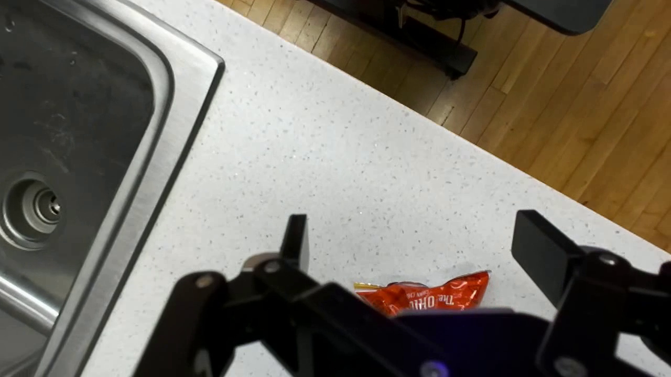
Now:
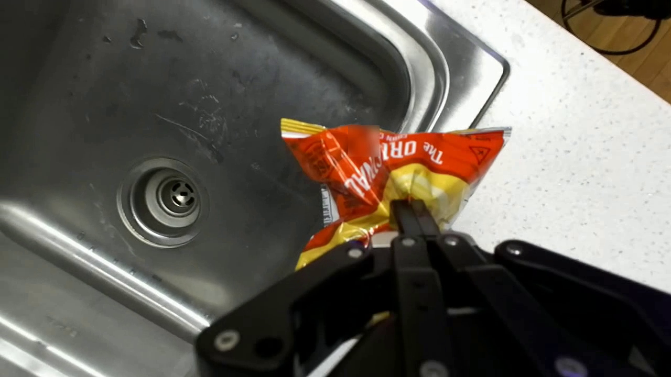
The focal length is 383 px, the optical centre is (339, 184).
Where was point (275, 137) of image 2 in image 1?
[112, 146]
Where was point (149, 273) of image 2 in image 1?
[18, 275]
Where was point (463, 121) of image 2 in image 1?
[191, 111]
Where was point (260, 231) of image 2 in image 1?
hidden
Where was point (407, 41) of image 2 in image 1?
[142, 48]
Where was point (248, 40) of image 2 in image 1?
[83, 64]
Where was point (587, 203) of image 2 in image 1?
[312, 177]
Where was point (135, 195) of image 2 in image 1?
[8, 204]
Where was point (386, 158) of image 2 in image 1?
out of view
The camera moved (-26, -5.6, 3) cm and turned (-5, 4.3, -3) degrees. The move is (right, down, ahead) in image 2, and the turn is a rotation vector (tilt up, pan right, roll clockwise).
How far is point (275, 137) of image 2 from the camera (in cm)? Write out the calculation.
In image 1: (112, 146)
Lens distortion: small
Without the rotation = (112, 146) rotated by (5, -4.3, 3) degrees = (71, 96)
Disparity in x = 71 − 275 = -204 px
Pixels from centre = 71 − 339 = -268 px
Depth = (focal length × move right − pixels from centre × move ahead) ÷ disparity = (383 × (-26) − (-268) × 3) ÷ (-204) = (-9958 − (-804)) ÷ (-204) = -9154 ÷ (-204) = 44.9 cm
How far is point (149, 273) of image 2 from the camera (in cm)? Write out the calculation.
In image 1: (18, 275)
Lens distortion: small
Without the rotation = (18, 275) rotated by (5, -4.3, 3) degrees = (-32, 227)
Disparity in x = -32 − 149 = -181 px
Pixels from centre = -32 − 339 = -371 px
Depth = (focal length × move right − pixels from centre × move ahead) ÷ disparity = (383 × (-26) − (-371) × 3) ÷ (-181) = (-9958 − (-1113)) ÷ (-181) = -8845 ÷ (-181) = 48.9 cm
